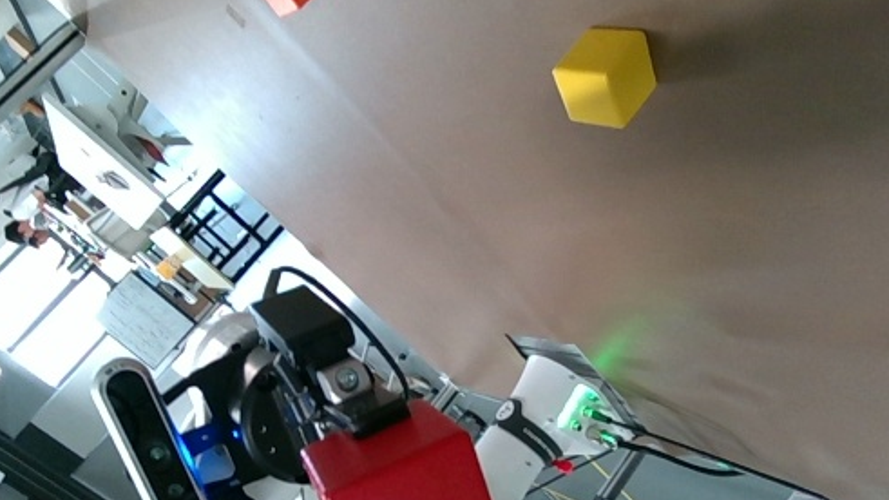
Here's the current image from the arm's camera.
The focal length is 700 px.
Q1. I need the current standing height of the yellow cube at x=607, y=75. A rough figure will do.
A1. I'd say 2in.

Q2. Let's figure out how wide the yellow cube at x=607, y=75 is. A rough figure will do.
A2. Approximately 3in.

